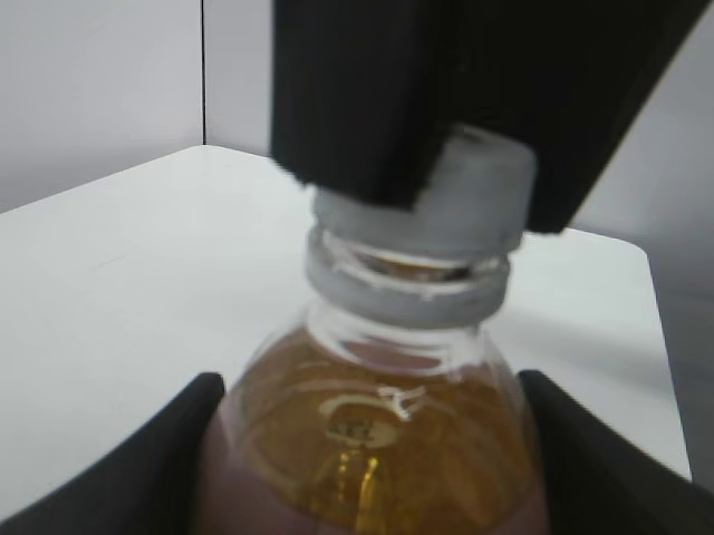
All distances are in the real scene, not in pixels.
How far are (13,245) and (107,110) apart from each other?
243mm

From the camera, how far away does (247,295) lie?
0.421 meters

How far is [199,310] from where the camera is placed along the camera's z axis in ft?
1.306

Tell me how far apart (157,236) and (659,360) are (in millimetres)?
417

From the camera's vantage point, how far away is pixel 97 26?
0.595m

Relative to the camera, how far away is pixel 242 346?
0.367 m

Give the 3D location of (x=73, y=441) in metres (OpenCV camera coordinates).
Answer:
(-0.145, 0.099, 0.283)

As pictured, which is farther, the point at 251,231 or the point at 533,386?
the point at 251,231

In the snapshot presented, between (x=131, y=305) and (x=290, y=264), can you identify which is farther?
(x=290, y=264)

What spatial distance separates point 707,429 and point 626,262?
0.842 ft

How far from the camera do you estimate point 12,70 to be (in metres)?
0.536

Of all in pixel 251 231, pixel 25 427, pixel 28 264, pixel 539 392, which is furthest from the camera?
pixel 251 231

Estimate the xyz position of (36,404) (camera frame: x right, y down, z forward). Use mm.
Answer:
(-176, 85, 304)

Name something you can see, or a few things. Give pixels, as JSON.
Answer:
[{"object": "cap", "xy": [474, 201]}]

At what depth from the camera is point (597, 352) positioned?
1.318ft

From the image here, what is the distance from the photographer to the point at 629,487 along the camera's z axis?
0.242 feet

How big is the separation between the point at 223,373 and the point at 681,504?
11.80 inches

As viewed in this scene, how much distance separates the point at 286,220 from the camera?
55.2cm
